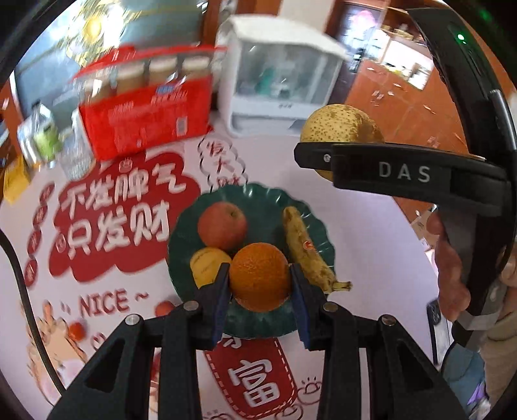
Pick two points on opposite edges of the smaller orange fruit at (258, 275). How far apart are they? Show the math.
Actual size ≈ 4.2 cm
Opposite edges: (255, 243), (263, 312)
Apparent size = √((263 - 255)² + (312 - 243)²) = 69 px
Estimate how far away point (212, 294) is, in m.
0.089
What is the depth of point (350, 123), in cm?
10.8
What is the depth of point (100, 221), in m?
0.262
